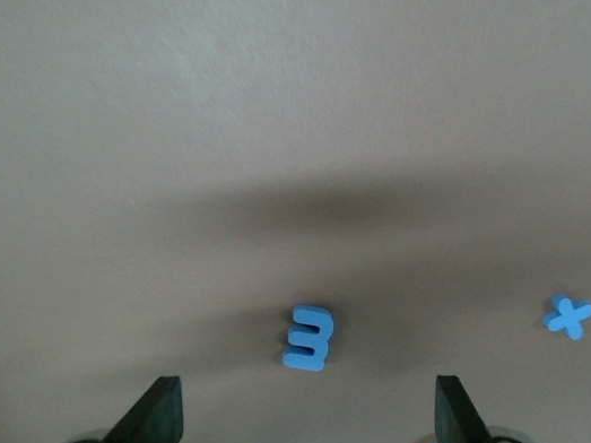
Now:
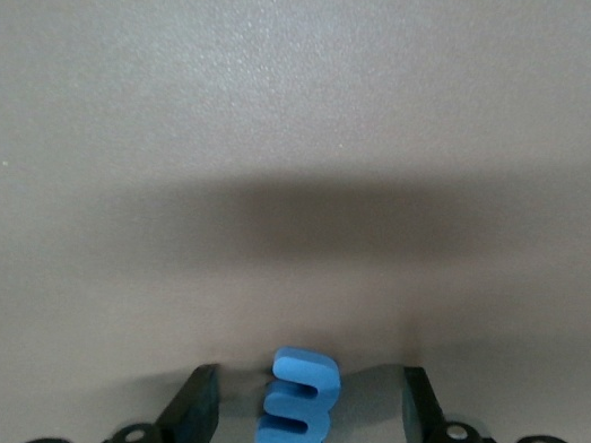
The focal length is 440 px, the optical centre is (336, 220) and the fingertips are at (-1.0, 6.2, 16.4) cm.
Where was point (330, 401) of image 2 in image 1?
[328, 334]
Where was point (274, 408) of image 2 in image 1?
[293, 339]
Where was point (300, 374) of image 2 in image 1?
[309, 319]
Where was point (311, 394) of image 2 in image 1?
[316, 331]
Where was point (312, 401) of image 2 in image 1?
[317, 335]
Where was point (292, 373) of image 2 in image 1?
[304, 319]
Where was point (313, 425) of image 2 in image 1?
[318, 350]
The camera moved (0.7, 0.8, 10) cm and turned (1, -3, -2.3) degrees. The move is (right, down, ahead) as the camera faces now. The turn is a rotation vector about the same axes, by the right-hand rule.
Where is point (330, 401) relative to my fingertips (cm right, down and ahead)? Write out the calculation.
Same point in image 1: (328, 334)
Lens distortion: small
Corrected for the turn = (328, 334) rotated by (-1, 3, 2.3) degrees = (346, 342)
Parallax in y = 342 − 401 = -59 px
Pixels from centre = 342 − 220 = 122 px
Depth = (focal length × move down − pixels from centre × move ahead) / parallax = (440 × 0.8 − 122 × 10) / (-59) = (352 − 1220) / (-59) = -868 / (-59) = 14.7 cm
Right of the camera = (x − centre x) × depth / focal length = (330 − 336) × 14.7 / 440 = -0.2 cm
Down from the camera = (y − centre y) × depth / focal length = (401 − 220) × 14.7 / 440 = 6.0 cm
Offset = (right, down, depth) − fingertips = (-0.2, 6.0, 14.7) − (-1.0, 6.2, 16.4) = (0.8, -0.2, -1.7) cm
Between the fingers? yes
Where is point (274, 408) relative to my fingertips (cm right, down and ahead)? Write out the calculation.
Same point in image 1: (293, 339)
Lens distortion: small
Corrected for the turn = (293, 339) rotated by (-1, 3, 2.3) degrees = (311, 345)
Parallax in y = 345 − 408 = -63 px
Pixels from centre = 345 − 220 = 125 px
Depth = (focal length × move down − pixels from centre × move ahead) / parallax = (440 × 0.8 − 125 × 10) / (-63) = (352 − 1250) / (-63) = -898 / (-63) = 14.3 cm
Right of the camera = (x − centre x) × depth / focal length = (274 − 336) × 14.3 / 440 = -2.0 cm
Down from the camera = (y − centre y) × depth / focal length = (408 − 220) × 14.3 / 440 = 6.1 cm
Offset = (right, down, depth) − fingertips = (-2.0, 6.1, 14.3) − (-1.0, 6.2, 16.4) = (-1.0, -0.1, -2.1) cm
Between the fingers? yes
